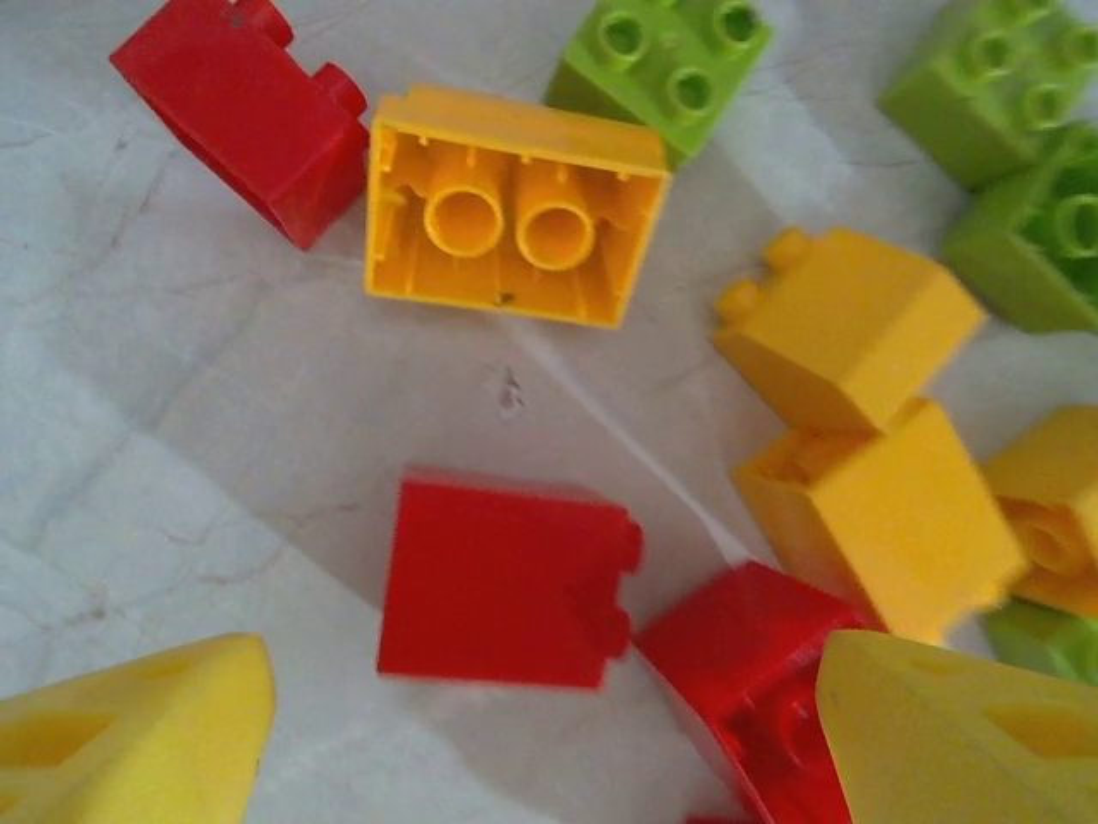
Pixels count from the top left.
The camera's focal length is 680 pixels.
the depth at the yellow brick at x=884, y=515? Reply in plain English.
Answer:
The yellow brick at x=884, y=515 sits 12.3 centimetres from the camera.
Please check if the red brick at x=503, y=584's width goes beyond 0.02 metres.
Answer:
yes
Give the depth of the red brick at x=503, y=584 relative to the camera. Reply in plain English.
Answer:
From the lens, the red brick at x=503, y=584 is about 11.0 centimetres away.
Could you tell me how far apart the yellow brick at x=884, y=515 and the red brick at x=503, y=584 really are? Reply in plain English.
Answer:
Measured point to point, the yellow brick at x=884, y=515 and the red brick at x=503, y=584 are 7.1 centimetres apart.
